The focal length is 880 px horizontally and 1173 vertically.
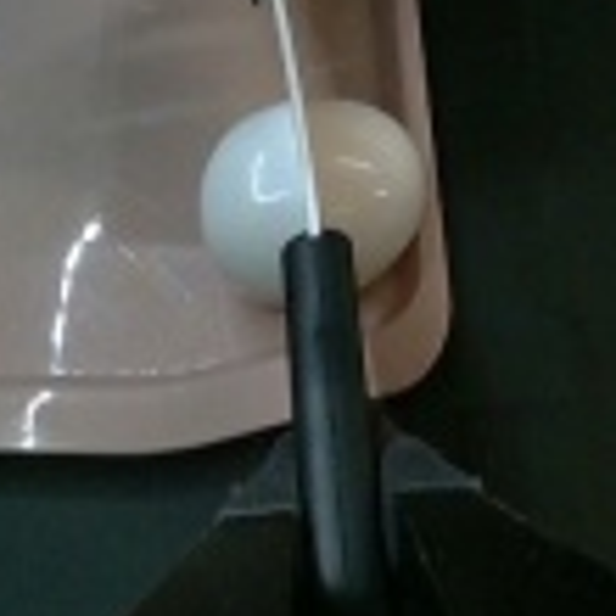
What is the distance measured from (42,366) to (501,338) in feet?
0.387

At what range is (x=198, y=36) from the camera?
10.24 inches

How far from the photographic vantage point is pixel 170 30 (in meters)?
0.262

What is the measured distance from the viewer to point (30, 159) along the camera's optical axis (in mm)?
250

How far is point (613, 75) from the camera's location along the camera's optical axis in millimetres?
246

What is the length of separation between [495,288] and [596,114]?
51 mm

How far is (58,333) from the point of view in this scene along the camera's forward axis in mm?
231

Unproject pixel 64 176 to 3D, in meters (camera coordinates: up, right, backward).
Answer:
(0.027, -0.068, -0.248)

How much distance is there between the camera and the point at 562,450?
0.210 m

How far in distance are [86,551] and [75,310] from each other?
0.160 feet

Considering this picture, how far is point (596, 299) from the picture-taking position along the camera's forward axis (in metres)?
0.223

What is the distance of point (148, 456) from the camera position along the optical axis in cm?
22.0

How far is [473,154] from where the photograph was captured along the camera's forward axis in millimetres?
241

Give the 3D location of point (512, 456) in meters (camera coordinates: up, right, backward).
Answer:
(-0.027, 0.049, -0.211)

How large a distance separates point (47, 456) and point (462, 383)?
0.344 feet

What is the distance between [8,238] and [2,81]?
0.134 feet

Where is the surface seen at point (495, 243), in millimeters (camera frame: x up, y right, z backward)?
(13, 49, -231)

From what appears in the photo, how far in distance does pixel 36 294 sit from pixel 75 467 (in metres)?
0.039
